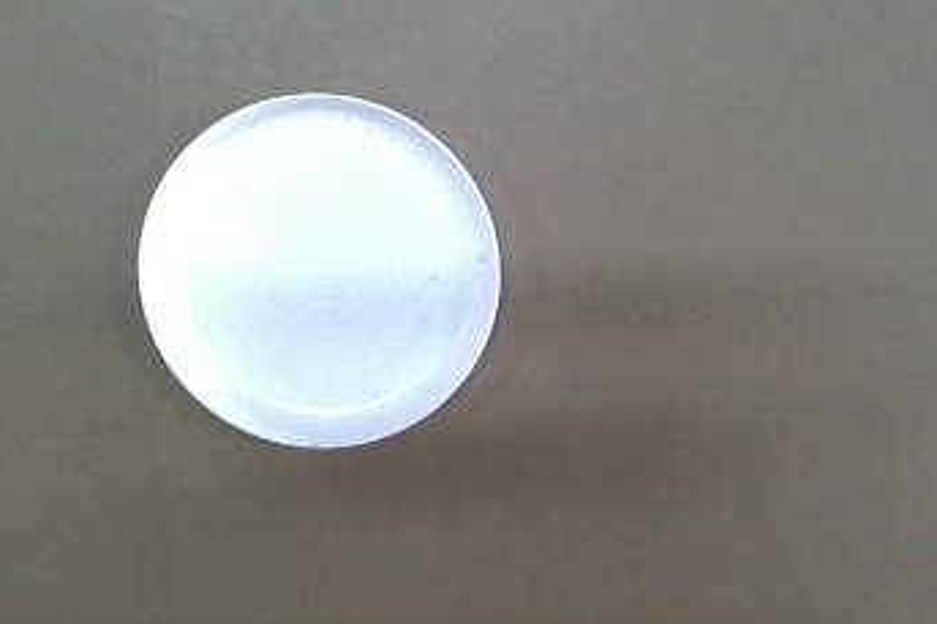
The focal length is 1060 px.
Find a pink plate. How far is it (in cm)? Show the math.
Position in the image: (314, 271)
Edges: (137, 271), (499, 271)
Size in the image = 499 - 137 = 362 px
Physical size: about 18.6 cm
Depth = focal length * physical size / size in the image = 1060 * 18.6 / 362 = 54.5 cm
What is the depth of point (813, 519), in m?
0.598
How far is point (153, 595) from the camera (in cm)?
59.3
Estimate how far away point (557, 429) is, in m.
0.582
